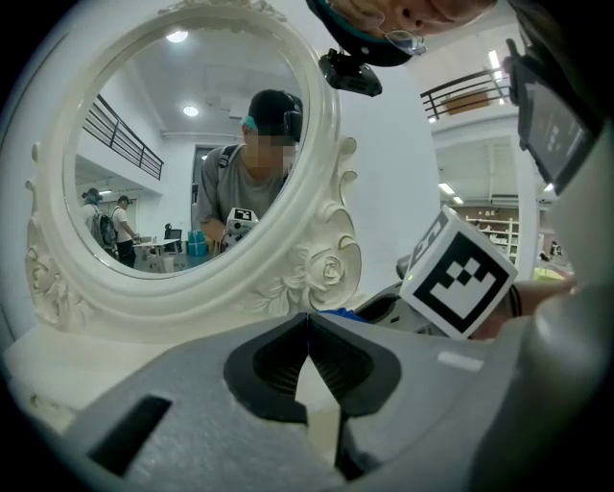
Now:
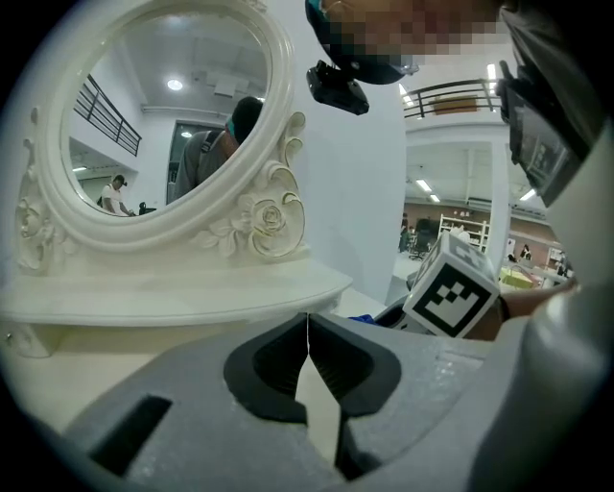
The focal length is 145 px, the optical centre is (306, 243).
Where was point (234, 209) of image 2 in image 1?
[285, 264]
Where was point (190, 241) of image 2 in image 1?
[236, 306]
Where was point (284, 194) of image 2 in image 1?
[340, 238]
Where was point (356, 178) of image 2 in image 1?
[401, 202]
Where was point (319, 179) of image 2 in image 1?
[369, 210]
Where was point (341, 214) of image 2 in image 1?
[389, 245]
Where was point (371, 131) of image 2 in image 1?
[408, 147]
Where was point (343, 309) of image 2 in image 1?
hidden
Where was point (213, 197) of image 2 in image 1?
[262, 256]
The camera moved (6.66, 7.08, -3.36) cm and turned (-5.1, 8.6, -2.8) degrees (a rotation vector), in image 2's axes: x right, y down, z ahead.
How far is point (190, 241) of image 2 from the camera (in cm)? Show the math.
Same point in image 1: (236, 306)
Lens distortion: too large to triangulate
Depth by eye ~ 20.7 cm
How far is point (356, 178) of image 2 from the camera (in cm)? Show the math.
Same point in image 1: (401, 202)
Lens distortion: too large to triangulate
Depth by eye ~ 44.5 cm
